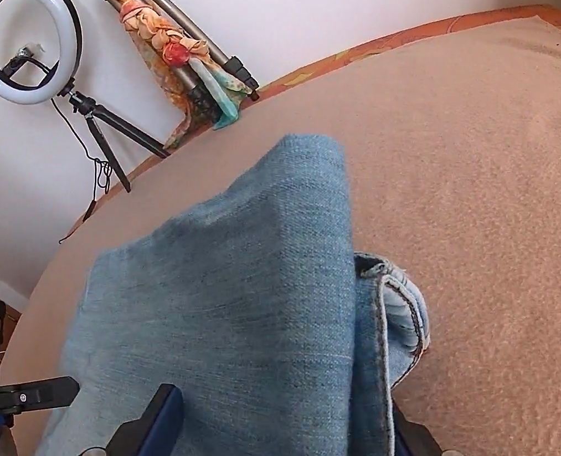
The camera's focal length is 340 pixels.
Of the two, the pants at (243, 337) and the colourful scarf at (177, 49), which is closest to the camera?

The pants.

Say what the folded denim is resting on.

The folded denim is resting on a flat brown surface.

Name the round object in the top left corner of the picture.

It is a ring light.

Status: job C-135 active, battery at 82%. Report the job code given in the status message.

The job code is C-135.

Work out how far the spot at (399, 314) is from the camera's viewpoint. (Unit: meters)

~0.089 meters.

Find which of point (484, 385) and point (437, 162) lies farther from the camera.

Point (437, 162).

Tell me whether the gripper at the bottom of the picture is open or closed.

The gripper looks open, with its dark fingers apart around the denim.

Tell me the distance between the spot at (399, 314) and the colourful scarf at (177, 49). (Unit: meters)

~0.424 meters.

